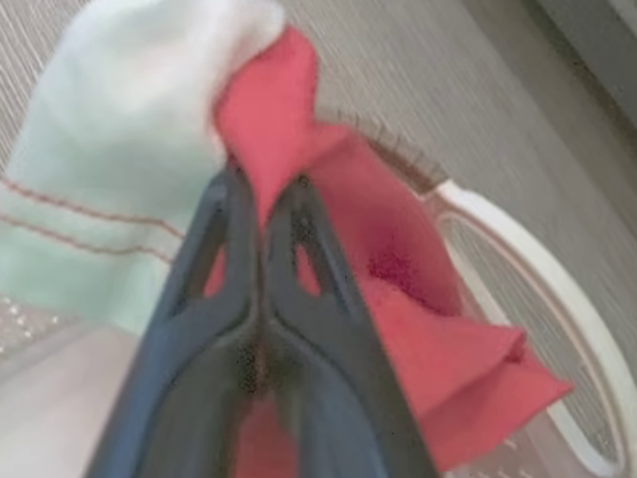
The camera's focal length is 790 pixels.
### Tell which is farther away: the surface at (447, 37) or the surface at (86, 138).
surface at (447, 37)

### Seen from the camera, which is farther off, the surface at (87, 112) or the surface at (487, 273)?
surface at (487, 273)

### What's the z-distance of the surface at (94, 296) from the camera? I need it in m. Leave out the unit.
0.125

